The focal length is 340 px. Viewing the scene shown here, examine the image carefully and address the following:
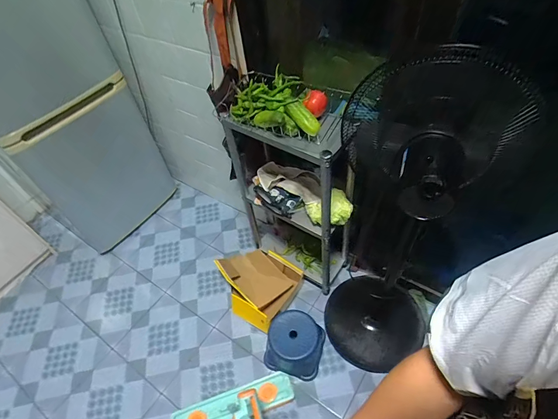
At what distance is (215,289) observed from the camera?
1.479 metres

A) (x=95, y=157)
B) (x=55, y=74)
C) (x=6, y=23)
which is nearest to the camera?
(x=6, y=23)

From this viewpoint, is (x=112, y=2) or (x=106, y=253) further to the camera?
(x=106, y=253)

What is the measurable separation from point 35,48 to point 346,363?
163.9 cm

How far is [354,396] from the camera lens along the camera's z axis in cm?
118.9

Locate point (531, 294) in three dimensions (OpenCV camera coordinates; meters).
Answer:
(0.186, 0.062, 0.249)

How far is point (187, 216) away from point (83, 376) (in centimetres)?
81.8

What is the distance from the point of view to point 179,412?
3.895 feet

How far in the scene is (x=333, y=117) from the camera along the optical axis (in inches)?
38.56

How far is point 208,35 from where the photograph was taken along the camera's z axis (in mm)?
1027

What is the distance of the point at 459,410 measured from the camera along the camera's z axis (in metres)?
0.381

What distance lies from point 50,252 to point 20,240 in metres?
0.181

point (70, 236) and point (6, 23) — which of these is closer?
point (6, 23)

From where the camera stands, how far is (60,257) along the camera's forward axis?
1654 mm

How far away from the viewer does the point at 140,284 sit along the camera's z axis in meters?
1.534

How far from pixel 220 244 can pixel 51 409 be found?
34.59 inches

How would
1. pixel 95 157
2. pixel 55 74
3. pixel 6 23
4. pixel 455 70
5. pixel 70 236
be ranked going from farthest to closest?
pixel 70 236
pixel 95 157
pixel 55 74
pixel 6 23
pixel 455 70

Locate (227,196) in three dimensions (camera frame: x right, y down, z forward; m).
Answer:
(-0.270, -0.069, 1.764)

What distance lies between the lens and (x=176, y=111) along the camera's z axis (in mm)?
1453

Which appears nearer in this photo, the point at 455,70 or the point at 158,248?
the point at 455,70

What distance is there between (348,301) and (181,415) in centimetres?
72.6

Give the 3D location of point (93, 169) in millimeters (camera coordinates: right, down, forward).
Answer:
(-853, -181, 1551)

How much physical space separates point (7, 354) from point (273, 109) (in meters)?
1.448
